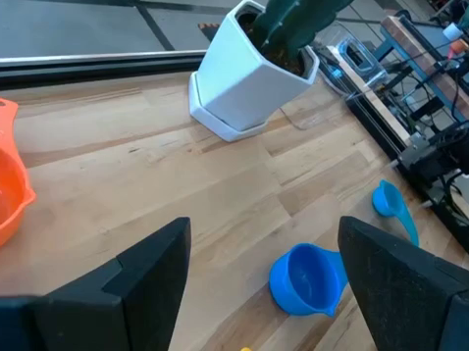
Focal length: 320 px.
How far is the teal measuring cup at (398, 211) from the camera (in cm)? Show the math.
Physical span ≈ 10.5 cm
Opposite edges: (375, 188), (417, 230)
Span in the image = sqrt((417 - 375)^2 + (230 - 188)^2) = 59 px
Distance = focal length * physical span / span in the image = 320 * 10.5 / 59 = 56.9 cm
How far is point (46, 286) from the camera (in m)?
0.26
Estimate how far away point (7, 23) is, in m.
1.44
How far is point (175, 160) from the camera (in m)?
0.39
